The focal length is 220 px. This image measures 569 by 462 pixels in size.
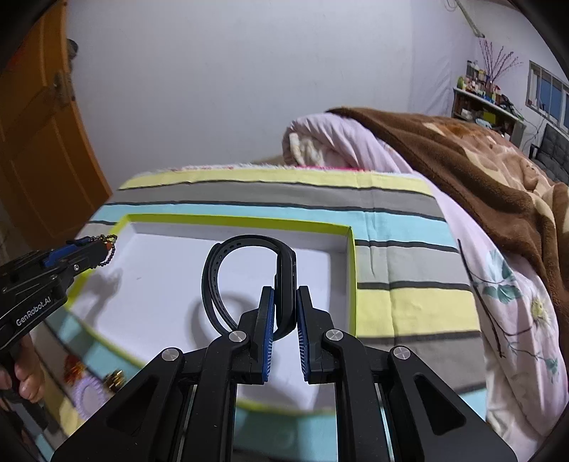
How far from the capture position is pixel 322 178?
304 mm

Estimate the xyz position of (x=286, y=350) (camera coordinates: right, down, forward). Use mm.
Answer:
(3, 83, 147)

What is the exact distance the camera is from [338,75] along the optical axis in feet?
3.336

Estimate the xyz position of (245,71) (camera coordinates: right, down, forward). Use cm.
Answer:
(-19.4, -87.6, 88.7)

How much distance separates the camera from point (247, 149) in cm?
122.0

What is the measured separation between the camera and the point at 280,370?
0.137m

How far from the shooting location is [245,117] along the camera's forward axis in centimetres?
107.9

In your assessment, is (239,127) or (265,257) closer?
(265,257)

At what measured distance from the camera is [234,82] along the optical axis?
0.915 m

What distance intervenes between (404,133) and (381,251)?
405 millimetres

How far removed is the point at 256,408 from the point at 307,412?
1.39 inches

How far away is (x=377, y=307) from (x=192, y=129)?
4.043 feet

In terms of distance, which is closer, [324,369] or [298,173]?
[324,369]

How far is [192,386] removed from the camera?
0.060m

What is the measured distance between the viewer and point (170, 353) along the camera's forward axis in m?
0.062

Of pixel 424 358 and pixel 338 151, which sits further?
pixel 338 151

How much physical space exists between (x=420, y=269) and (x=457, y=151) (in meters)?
0.468

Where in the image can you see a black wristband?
(245, 277)
